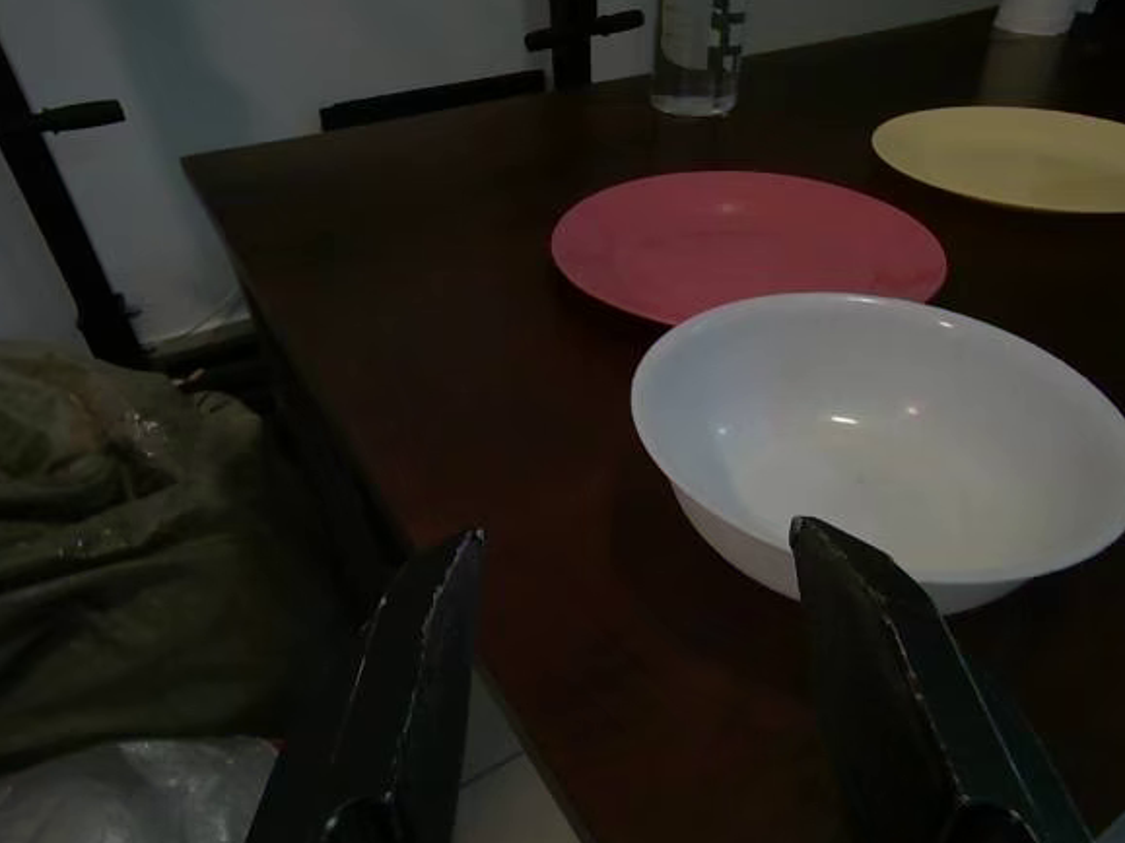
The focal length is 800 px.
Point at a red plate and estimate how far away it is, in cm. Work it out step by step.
Location: (669, 247)
Edges: (555, 259), (924, 227)
Size in the image = sqrt((924 - 555)^2 + (259 - 227)^2) = 370 px
Physical size ≈ 20.8 cm
Distance = focal length * physical size / size in the image = 800 * 20.8 / 370 = 45.0 cm
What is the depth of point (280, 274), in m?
0.454
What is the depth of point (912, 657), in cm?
7.7
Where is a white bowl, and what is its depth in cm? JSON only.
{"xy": [902, 422], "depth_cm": 29.7}
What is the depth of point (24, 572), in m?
0.659
